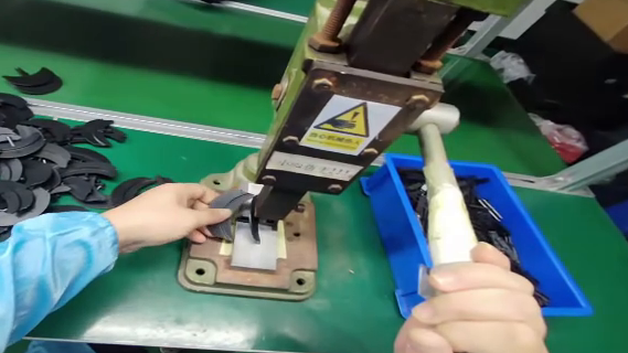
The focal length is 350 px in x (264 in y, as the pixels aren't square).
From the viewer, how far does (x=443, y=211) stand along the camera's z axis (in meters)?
0.260

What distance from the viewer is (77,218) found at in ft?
0.855

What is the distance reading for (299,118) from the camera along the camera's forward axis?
234mm

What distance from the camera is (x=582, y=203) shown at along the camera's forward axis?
36.79 inches

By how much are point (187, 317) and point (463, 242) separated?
29.6 centimetres

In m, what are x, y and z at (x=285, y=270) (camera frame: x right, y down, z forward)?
(-0.034, 0.147, 0.403)

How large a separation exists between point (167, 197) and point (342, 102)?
208 mm

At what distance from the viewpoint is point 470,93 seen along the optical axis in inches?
47.81

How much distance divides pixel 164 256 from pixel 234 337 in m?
0.150

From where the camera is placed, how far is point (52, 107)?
51.8 cm

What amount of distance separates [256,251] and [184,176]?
21.4 centimetres

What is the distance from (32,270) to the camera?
0.716 feet

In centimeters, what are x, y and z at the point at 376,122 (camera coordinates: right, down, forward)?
(3.6, -4.5, 24.2)

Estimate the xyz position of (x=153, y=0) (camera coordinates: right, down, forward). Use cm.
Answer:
(-39.4, -56.7, 86.1)

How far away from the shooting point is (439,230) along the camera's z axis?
251mm

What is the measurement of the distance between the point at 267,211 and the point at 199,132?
0.295 m

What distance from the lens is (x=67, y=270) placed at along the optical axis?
242 millimetres
